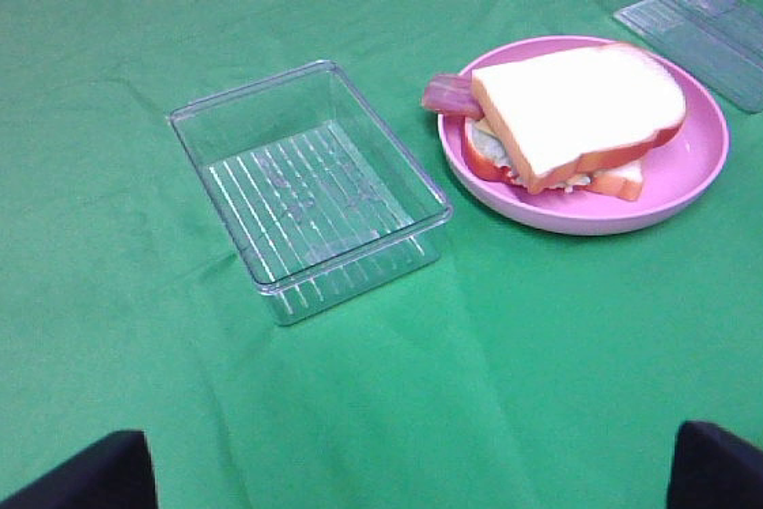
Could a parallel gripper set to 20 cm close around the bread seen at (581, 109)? Yes.
